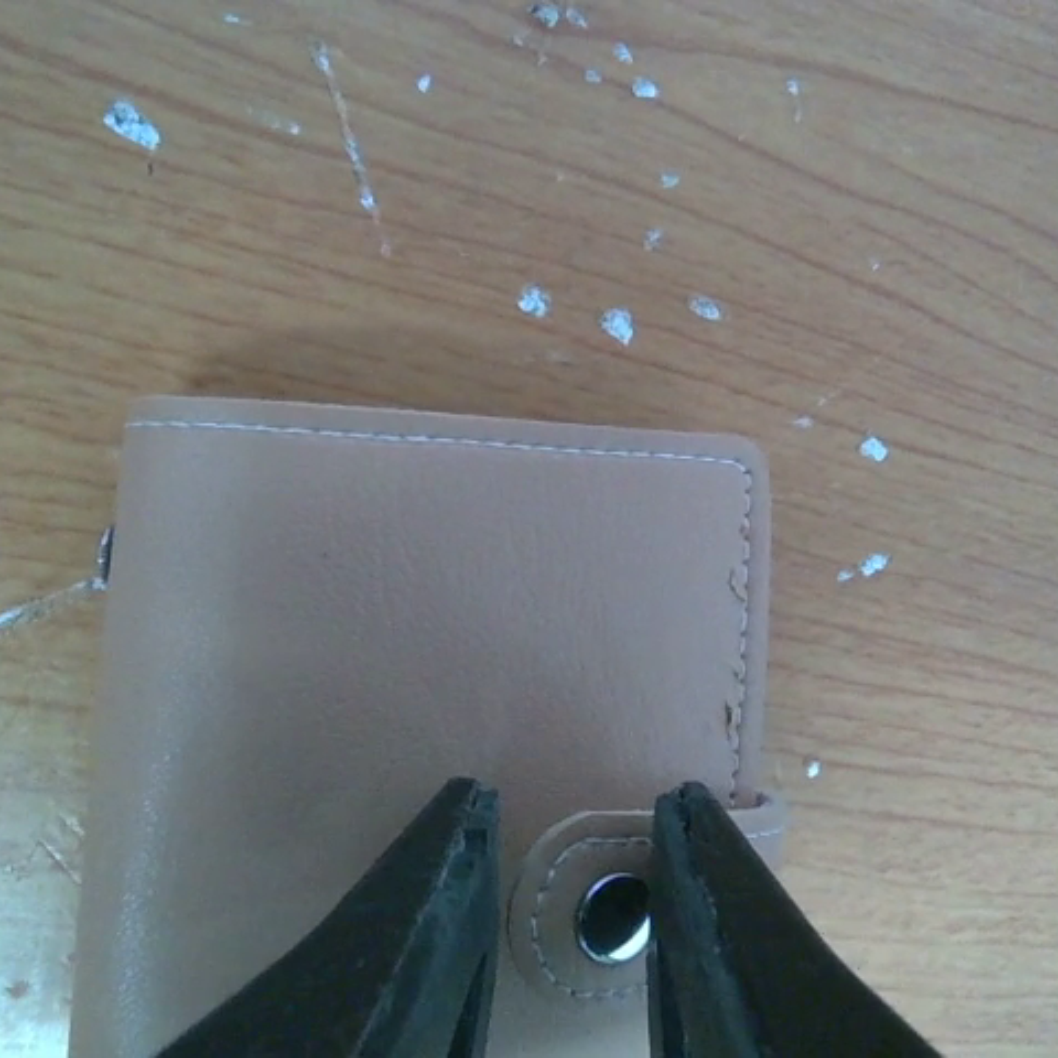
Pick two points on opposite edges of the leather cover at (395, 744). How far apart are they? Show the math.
Real size ~ 7.4 cm
Edge pixels: (95, 724), (759, 769)
Size in the image = sqrt((759 - 95)**2 + (769 - 724)**2) = 666 px
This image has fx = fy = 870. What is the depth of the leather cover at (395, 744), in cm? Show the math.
Depth = focal length * real size / size in the image = 870 * 7.4 / 666 = 9.7 cm
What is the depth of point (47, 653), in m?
0.099
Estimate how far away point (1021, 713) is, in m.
0.143
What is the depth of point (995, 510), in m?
0.141
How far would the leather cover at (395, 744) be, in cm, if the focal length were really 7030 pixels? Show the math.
Depth = focal length * real size / size in the image = 7030 * 7.4 / 666 = 78.1 cm
